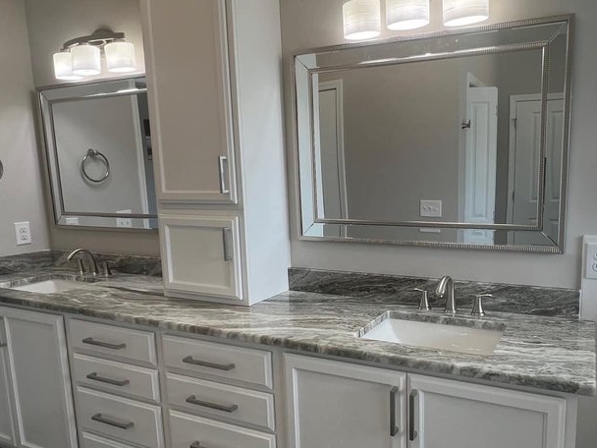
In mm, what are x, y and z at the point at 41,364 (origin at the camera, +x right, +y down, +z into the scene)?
(-1102, 627, 2299)

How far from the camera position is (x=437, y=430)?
1308 millimetres

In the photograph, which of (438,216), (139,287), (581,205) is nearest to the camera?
(581,205)

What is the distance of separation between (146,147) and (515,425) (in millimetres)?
2160

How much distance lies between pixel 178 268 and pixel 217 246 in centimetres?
25

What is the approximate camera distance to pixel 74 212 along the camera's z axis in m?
2.98

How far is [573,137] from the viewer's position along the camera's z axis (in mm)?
1512

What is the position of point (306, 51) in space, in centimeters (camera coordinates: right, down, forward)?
(6, -71, 203)

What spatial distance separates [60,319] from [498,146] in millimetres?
1925

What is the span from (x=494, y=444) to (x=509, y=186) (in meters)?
0.88

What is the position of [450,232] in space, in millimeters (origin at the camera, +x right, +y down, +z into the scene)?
(595, 33, 1762)

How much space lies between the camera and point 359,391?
1.44m

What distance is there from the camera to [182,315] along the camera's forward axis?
1.89 meters

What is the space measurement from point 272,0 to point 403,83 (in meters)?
0.66

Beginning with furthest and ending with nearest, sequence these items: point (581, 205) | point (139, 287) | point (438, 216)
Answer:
point (139, 287) → point (438, 216) → point (581, 205)

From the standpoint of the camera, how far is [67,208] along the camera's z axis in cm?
301

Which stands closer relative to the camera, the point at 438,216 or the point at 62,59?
the point at 438,216

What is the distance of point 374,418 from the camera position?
1.42m

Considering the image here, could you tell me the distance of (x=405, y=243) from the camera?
187 cm

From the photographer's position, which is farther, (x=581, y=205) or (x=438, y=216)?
(x=438, y=216)

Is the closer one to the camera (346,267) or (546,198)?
(546,198)

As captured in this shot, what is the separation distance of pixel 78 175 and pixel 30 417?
1279 mm

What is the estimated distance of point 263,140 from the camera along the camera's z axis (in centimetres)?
199
